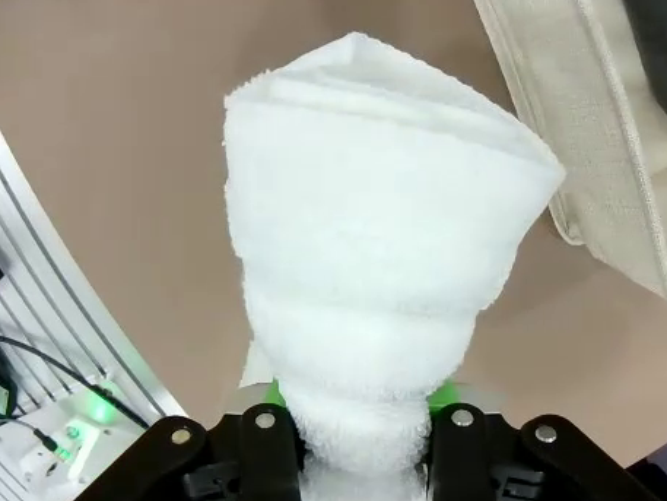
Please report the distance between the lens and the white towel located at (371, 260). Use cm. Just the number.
10.4

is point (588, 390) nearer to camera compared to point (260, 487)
Nope.

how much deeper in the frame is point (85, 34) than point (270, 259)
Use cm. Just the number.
17.3

